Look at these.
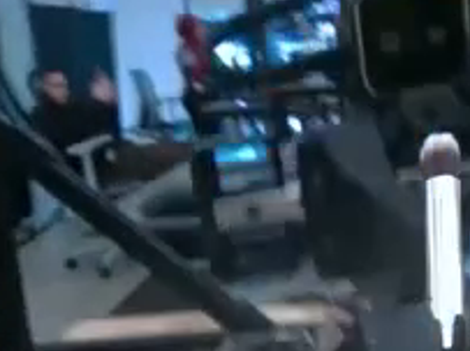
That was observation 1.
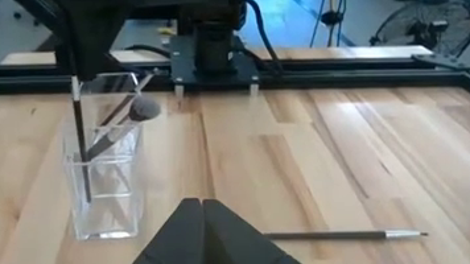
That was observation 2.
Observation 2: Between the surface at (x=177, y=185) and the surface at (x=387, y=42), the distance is 268.8 centimeters.
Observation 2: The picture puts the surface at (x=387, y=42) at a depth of 286.7 centimeters.
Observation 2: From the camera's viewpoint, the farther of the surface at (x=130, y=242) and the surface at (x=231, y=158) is the surface at (x=231, y=158).
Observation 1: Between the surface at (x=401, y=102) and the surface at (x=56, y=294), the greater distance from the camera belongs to the surface at (x=56, y=294).
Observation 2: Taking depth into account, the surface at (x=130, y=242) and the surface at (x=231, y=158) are 16.8 centimeters apart.
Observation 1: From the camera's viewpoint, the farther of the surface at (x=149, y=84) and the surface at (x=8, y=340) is the surface at (x=149, y=84).
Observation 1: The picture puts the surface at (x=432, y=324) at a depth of 9.4 centimeters.
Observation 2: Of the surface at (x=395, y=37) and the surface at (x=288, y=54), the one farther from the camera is the surface at (x=395, y=37).
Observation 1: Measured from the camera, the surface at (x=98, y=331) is 78.5 centimeters away.
